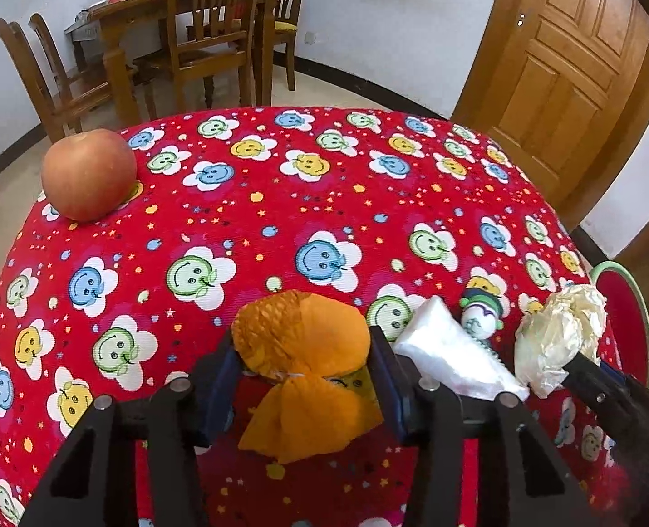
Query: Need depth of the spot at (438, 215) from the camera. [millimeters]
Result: 195 mm
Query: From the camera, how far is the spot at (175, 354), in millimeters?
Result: 115 mm
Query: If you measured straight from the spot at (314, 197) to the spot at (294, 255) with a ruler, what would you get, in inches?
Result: 2.0 in
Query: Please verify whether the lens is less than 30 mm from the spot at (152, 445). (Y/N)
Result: N
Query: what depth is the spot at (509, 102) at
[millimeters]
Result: 1162 mm
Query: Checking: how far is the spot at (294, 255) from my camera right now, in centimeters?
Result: 15.7 cm
